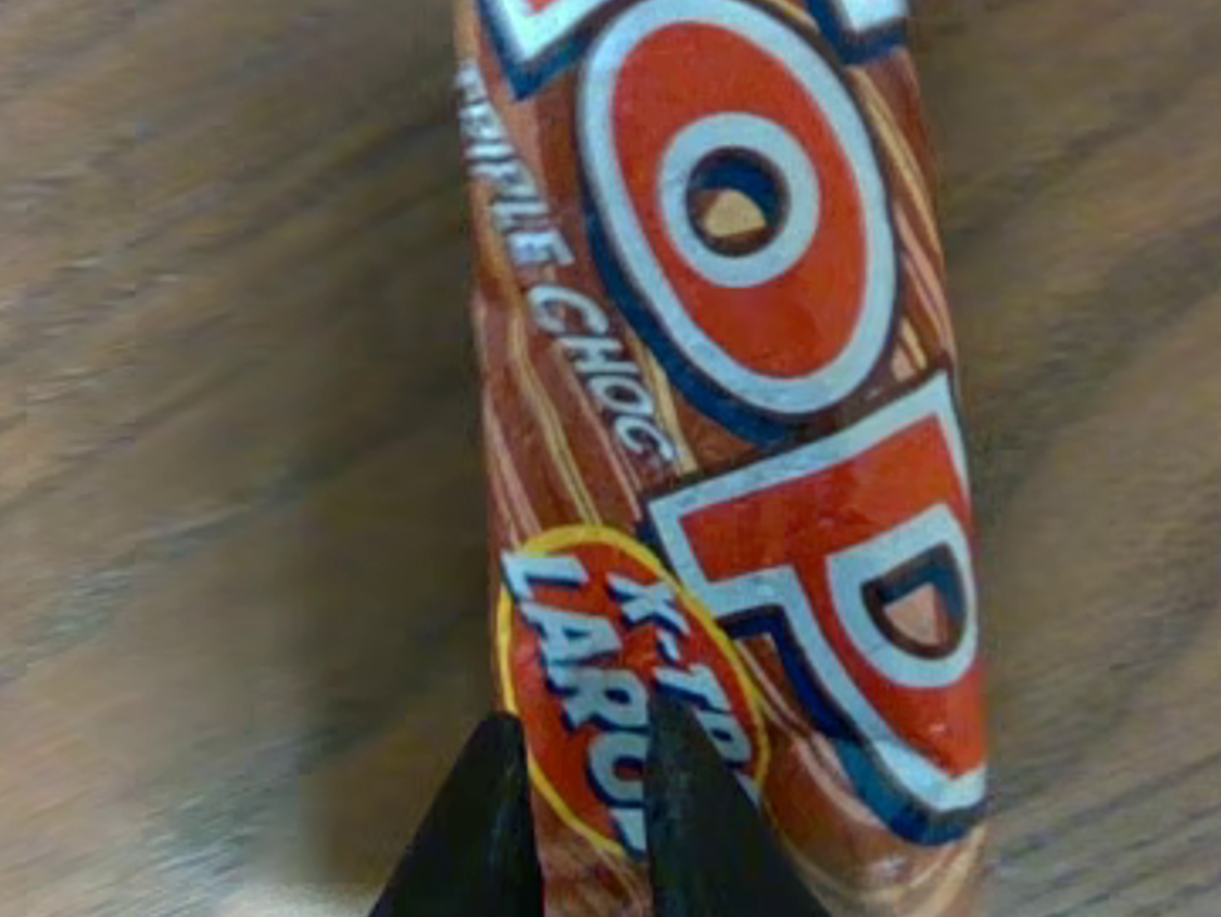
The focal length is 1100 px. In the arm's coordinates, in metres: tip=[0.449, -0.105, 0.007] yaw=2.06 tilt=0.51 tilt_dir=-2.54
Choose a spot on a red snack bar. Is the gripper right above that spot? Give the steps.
Red snack bar: at (715, 323)
Where the gripper would land: (556, 807)
Offset right in the picture ~ 0.012 m
Offset up in the picture ~ 0.040 m
Picture right, in the arm's axes = (cos(yaw), sin(yaw)) = (cos(2.06), sin(2.06)) = (-0.470, 0.883)
Picture up, in the arm's axes = (-sin(yaw), cos(yaw)) = (-0.883, -0.470)
Move = offset right * picture right + offset up * picture up = 0.012 * (-0.470, 0.883) + 0.040 * (-0.883, -0.470) = (-0.041, -0.008) m
Goal = tip + move = (0.449, -0.105) + (-0.041, -0.008) = (0.408, -0.113) m
Length of the move = sqrt((-0.041)**2 + (-0.008)**2) = 0.042 m
Lined up (within 0.02 m)? 0.042 >= 0.02, so no
